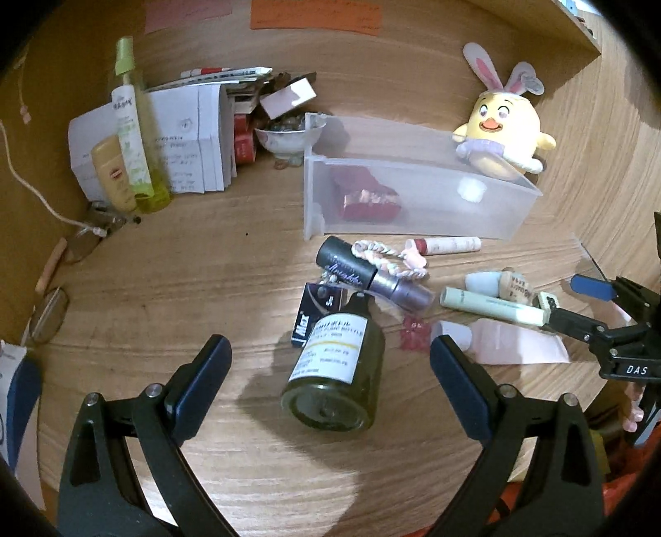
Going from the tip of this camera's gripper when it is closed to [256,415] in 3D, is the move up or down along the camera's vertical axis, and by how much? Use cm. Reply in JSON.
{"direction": "down", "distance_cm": 4.8}

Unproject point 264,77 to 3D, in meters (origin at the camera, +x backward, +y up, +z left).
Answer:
(-0.232, 0.226, 0.078)

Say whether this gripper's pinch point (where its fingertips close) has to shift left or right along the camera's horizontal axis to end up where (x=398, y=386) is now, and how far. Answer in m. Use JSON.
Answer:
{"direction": "right", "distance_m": 0.041}

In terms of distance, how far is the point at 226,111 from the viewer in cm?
23.3

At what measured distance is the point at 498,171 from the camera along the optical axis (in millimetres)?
266

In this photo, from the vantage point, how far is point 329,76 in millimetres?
327

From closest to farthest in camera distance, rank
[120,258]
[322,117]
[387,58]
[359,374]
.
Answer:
[359,374] → [120,258] → [322,117] → [387,58]

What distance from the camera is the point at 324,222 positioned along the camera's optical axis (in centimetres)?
21.7

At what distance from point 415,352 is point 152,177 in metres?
0.312

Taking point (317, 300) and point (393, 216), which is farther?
point (393, 216)

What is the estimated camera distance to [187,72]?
25.8 cm

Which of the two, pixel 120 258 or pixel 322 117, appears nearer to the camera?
pixel 120 258

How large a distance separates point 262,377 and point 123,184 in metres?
0.270

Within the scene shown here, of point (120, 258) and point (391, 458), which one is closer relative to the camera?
point (391, 458)

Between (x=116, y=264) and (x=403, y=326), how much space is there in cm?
26.6

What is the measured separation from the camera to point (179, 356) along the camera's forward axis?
0.450 feet

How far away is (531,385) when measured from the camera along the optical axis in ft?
0.423

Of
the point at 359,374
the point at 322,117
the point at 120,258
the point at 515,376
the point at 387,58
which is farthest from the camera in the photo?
the point at 387,58

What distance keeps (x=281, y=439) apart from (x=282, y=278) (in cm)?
11.7

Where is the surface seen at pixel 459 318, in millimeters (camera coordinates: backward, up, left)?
(-173, -40, -99)

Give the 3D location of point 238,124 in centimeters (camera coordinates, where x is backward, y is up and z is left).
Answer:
(-26.9, 17.9, 11.6)

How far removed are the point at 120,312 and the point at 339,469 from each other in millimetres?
195

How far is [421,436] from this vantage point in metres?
0.113

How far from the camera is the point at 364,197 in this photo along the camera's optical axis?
20.0 cm

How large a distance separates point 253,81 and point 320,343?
0.881 feet

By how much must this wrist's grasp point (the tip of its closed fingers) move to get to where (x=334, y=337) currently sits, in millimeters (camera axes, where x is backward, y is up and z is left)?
(21, 4, -2)

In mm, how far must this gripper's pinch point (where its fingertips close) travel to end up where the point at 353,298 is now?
39
